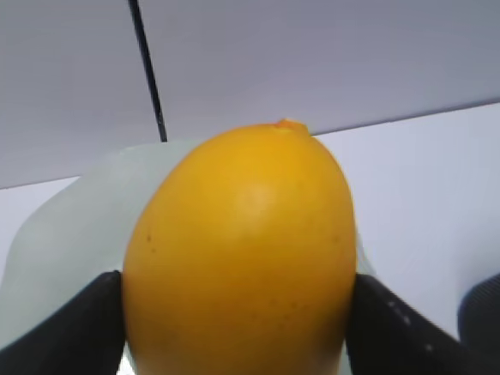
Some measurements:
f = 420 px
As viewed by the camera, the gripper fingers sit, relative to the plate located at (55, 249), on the right.
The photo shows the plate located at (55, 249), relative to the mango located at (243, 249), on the left.
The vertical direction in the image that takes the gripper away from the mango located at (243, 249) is down.
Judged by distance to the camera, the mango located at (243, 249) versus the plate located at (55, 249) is closer.
